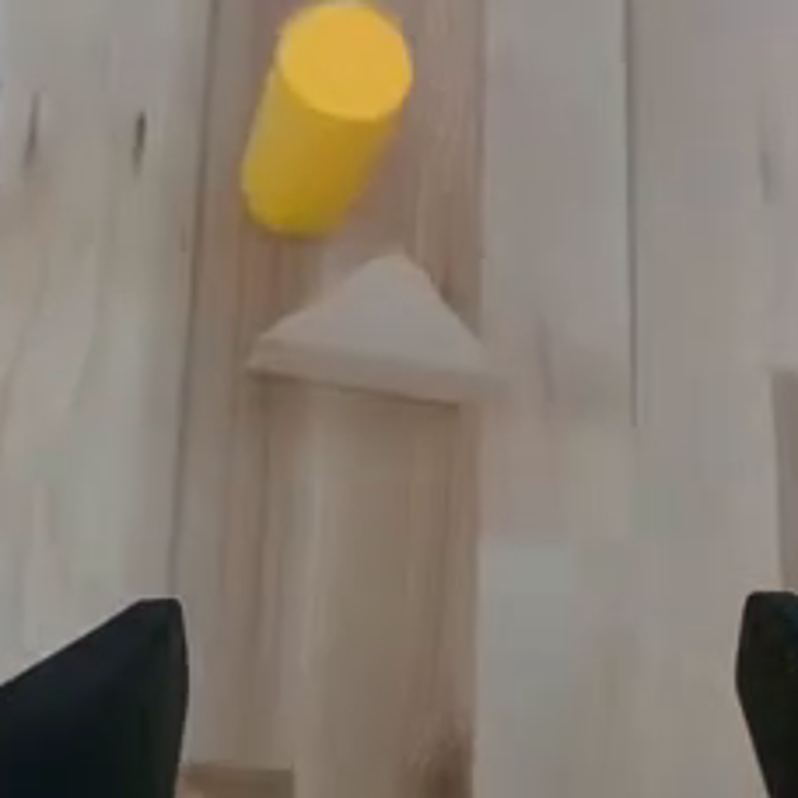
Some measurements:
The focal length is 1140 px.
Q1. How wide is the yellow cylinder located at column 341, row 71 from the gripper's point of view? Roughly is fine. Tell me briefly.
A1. 3 cm wide.

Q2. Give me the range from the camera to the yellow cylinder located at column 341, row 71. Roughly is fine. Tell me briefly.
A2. The depth is 24 cm.

